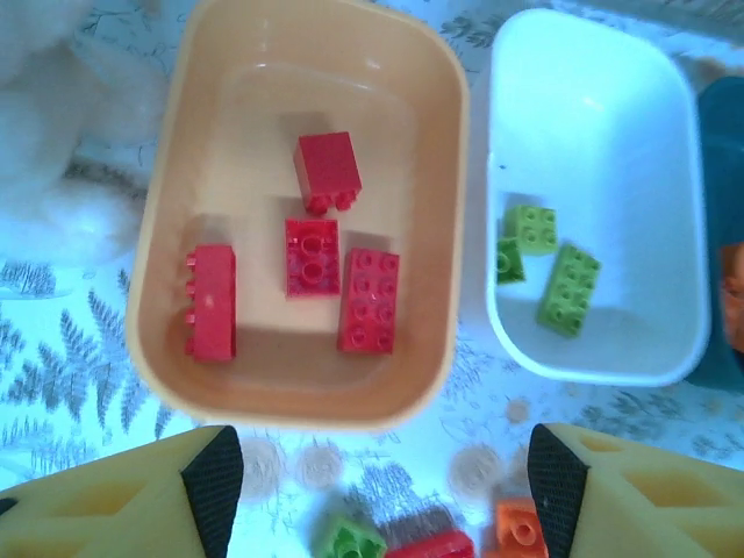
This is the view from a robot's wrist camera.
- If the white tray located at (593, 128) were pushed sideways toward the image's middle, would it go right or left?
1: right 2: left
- 2
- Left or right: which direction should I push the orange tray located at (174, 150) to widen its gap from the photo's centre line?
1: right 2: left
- 2
